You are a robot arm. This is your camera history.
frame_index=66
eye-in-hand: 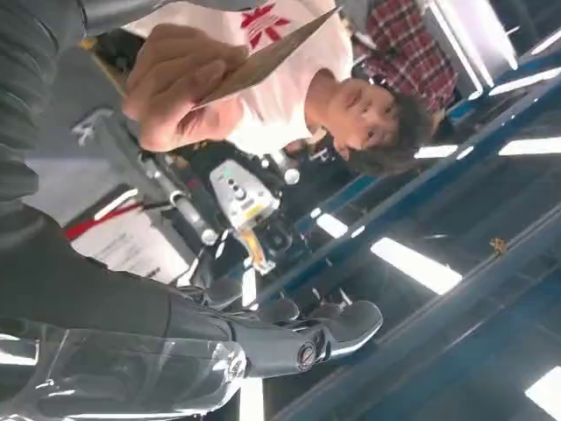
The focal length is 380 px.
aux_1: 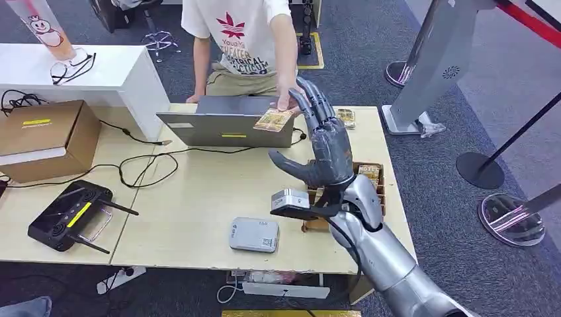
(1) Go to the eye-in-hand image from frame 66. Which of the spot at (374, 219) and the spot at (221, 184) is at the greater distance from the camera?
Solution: Checking the spot at (374, 219) against the spot at (221, 184), the farther from the camera turns out to be the spot at (374, 219).
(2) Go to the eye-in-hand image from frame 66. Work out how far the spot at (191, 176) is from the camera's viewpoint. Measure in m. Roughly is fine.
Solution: The spot at (191, 176) lies at roughly 2.2 metres from the camera.
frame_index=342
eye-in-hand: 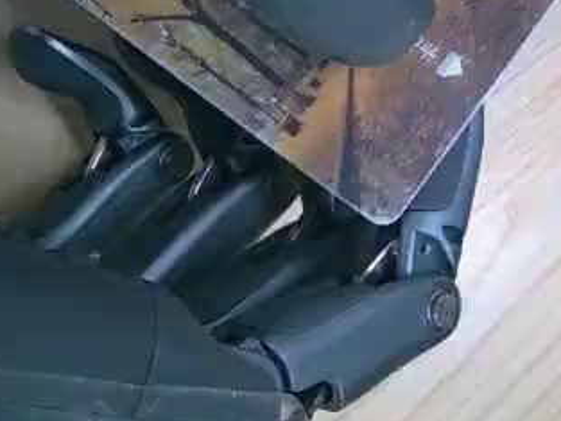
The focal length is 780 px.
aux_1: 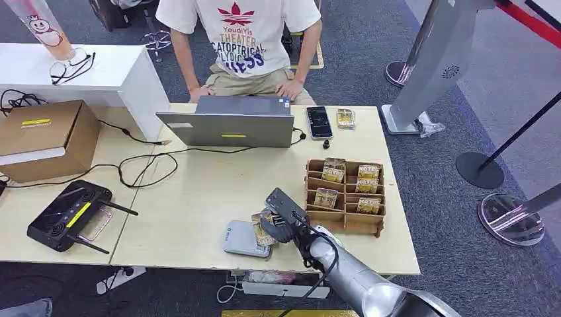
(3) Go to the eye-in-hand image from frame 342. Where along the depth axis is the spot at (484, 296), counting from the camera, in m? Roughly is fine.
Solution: The range from the camera to the spot at (484, 296) is 0.2 metres.
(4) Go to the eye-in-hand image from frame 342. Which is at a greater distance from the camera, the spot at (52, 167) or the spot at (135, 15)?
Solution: Of the spot at (52, 167) and the spot at (135, 15), the one sitting further away is the spot at (52, 167).
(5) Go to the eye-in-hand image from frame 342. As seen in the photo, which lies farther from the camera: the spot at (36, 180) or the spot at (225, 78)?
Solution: Between the spot at (36, 180) and the spot at (225, 78), the one lying at greater depth is the spot at (36, 180).
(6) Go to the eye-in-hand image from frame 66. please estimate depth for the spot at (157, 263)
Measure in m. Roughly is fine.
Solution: The spot at (157, 263) has a depth from the camera of 6.3 metres.
